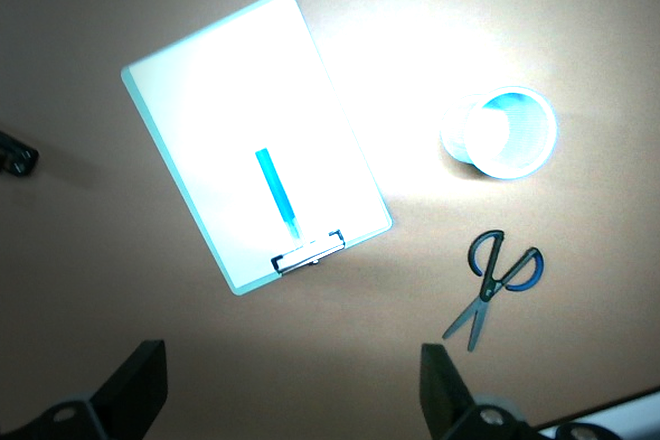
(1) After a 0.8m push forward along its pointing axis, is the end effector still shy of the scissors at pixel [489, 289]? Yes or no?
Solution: no
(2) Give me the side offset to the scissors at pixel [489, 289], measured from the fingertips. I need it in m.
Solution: right: 0.222
